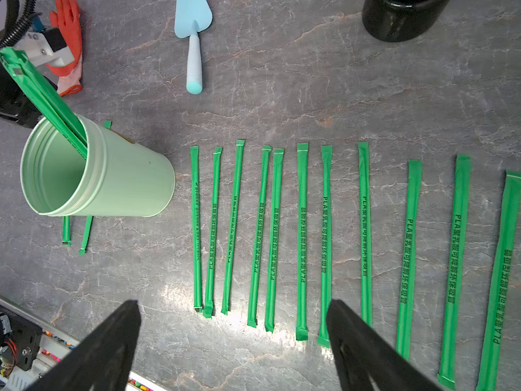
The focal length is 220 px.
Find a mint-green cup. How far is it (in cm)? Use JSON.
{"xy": [121, 182], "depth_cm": 26.9}
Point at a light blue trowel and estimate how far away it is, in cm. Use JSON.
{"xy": [193, 14], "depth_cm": 38.3}
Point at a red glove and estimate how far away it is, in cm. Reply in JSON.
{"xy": [65, 19], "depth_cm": 48.7}
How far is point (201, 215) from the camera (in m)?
0.342
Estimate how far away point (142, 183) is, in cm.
30.1
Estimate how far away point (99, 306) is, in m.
0.379
